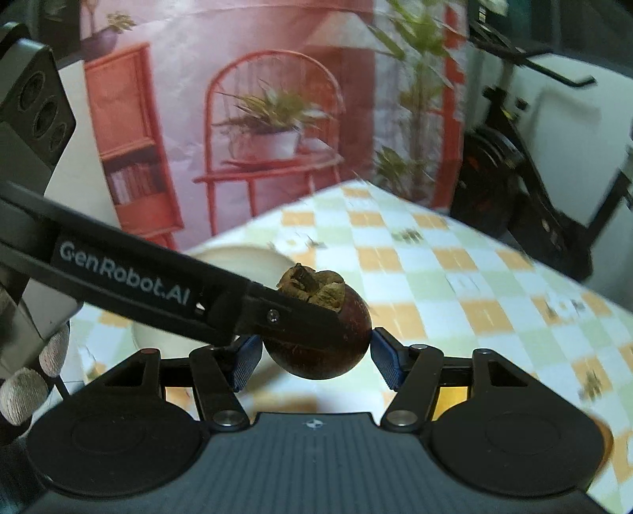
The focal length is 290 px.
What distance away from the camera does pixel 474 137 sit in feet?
3.201

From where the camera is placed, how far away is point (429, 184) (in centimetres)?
101.8

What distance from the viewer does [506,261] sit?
0.362 m

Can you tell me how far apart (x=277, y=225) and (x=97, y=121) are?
0.634m

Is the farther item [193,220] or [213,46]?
[193,220]

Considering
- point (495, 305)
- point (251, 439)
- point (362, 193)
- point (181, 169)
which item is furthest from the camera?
point (181, 169)

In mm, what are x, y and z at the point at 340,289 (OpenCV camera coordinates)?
(11, 13, 132)

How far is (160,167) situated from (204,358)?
80.0cm

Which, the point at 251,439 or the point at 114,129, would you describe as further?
the point at 114,129

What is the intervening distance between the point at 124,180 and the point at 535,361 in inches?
37.68

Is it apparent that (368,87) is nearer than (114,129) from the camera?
No

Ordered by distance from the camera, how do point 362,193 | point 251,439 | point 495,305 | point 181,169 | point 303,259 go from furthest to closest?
point 181,169, point 362,193, point 303,259, point 495,305, point 251,439

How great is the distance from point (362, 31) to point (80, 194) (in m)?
1.139

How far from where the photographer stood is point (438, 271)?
1.148 feet

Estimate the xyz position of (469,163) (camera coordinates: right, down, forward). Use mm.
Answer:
(630, -399, 1042)

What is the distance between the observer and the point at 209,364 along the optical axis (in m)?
0.083

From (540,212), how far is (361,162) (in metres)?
0.577

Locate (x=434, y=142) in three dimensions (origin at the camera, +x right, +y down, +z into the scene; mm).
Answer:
(426, -422, 930)

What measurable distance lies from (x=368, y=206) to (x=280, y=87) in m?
0.471

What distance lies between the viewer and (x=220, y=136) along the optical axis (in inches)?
28.86

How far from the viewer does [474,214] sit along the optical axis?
109.4 cm

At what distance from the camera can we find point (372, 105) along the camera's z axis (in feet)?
2.654

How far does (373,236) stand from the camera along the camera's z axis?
417 mm
